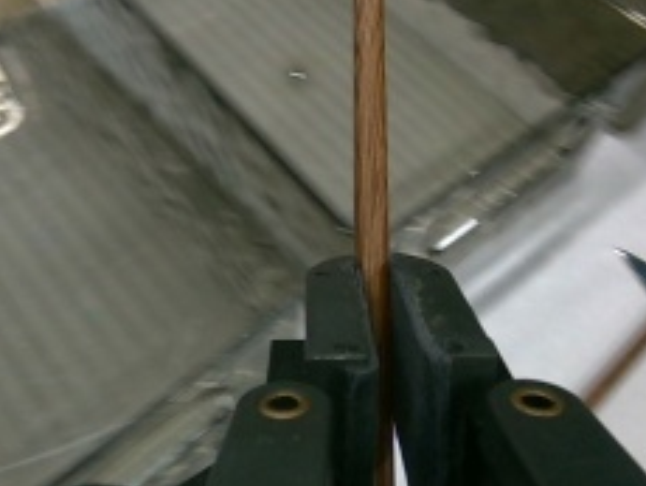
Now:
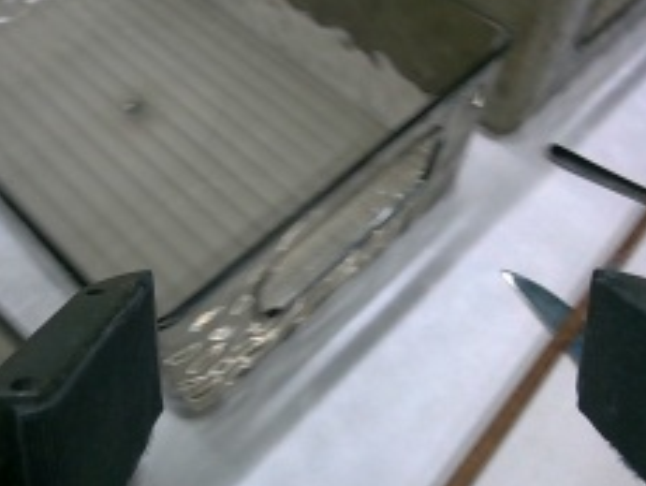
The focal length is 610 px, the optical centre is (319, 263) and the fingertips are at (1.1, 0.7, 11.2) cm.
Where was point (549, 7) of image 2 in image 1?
out of view
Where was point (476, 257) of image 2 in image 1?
[594, 235]
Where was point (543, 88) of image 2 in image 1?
out of view
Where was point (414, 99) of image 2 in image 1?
[551, 92]
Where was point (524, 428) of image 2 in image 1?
[634, 384]
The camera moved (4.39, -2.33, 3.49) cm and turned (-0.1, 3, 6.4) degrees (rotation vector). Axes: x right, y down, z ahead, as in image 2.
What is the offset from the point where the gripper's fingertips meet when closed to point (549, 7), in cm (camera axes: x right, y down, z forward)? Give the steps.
Match in image 1: out of view, so can't triangulate
Depth ≈ 21.3 cm
Right of the camera = (x - centre x) * depth / focal length = (549 - 319) * 21.3 / 610 = 8.0 cm
Down from the camera = (y - centre y) * depth / focal length = (7 - 263) * 21.3 / 610 = -8.9 cm
From the fingertips = (right, down, depth) - fingertips = (8.0, -8.9, 21.3) - (1.1, 0.7, 11.2) = (6.9, -9.6, 10.1) cm
Is that point where the fingertips would close? no
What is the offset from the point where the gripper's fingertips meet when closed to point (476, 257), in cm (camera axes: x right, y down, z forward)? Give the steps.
Match in image 1: (594, 235)
Lens distortion: small
Corrected for the turn = (594, 235) rotated by (0.1, -3, -6.4) degrees = (552, 206)
Disparity in x = 552 - 476 = 76 px
Pixels from centre = 552 - 319 = 233 px
Depth = (focal length * move right - pixels from centre * move ahead) / disparity = (610 * 4.39 - 233 * 3.49) / 76 = (2677.9 - 813.17) / 76 = 1864.73 / 76 = 24.5 cm
Right of the camera = (x - centre x) * depth / focal length = (476 - 319) * 24.5 / 610 = 6.3 cm
Down from the camera = (y - centre y) * depth / focal length = (257 - 263) * 24.5 / 610 = -0.2 cm
From the fingertips = (right, down, depth) - fingertips = (6.3, -0.2, 24.5) - (1.1, 0.7, 11.2) = (5.2, -0.9, 13.3) cm
Is that point where the fingertips would close? no
